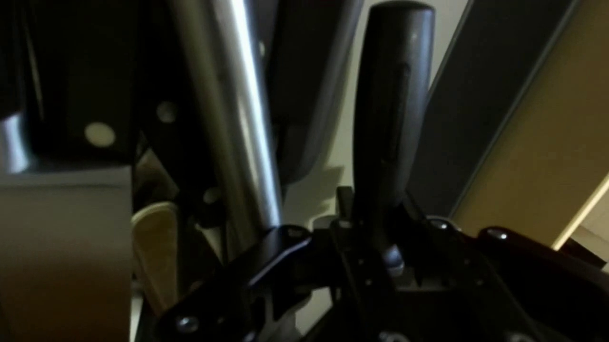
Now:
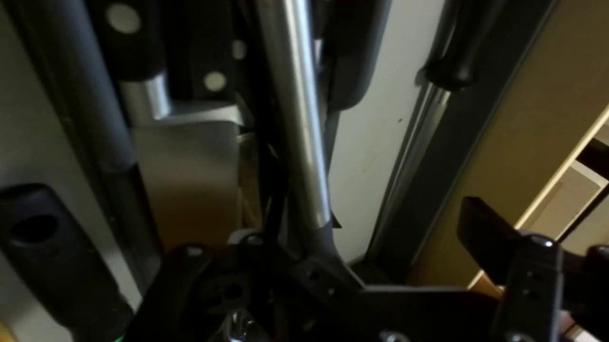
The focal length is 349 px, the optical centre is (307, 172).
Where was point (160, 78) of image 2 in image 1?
[15, 118]
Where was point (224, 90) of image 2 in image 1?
[114, 148]
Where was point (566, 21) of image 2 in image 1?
[537, 111]
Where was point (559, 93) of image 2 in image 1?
[531, 187]
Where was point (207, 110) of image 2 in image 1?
[88, 169]
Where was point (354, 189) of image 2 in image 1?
hidden
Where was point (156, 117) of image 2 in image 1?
[8, 170]
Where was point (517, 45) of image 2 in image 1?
[486, 131]
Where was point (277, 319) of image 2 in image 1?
on the gripper
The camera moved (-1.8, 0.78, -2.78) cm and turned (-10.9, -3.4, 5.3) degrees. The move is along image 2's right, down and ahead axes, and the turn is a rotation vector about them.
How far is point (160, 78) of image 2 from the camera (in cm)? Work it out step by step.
Match in image 1: (15, 118)
Lens distortion: small
Corrected for the turn = (15, 118) rotated by (10.9, 3.4, -5.3) degrees = (31, 78)
Shift in x = 31 - 160 = -129 px
Pixels from centre = 31 - 307 = -276 px
Depth = (focal length * move right - pixels from centre * move ahead) / shift = (349 * (-1.8) - (-276) * (-2.78)) / (-129) = (-628.2 - 767.28) / (-129) = -1395.48 / (-129) = 10.8 cm
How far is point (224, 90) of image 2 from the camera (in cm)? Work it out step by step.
Match in image 1: (114, 148)
Lens distortion: small
Corrected for the turn = (114, 148) rotated by (10.9, 3.4, -5.3) degrees = (131, 99)
Shift in x = 131 - 224 = -93 px
Pixels from centre = 131 - 307 = -176 px
Depth = (focal length * move right - pixels from centre * move ahead) / shift = (349 * (-1.8) - (-176) * (-2.78)) / (-93) = (-628.2 - 489.28) / (-93) = -1117.48 / (-93) = 12.0 cm
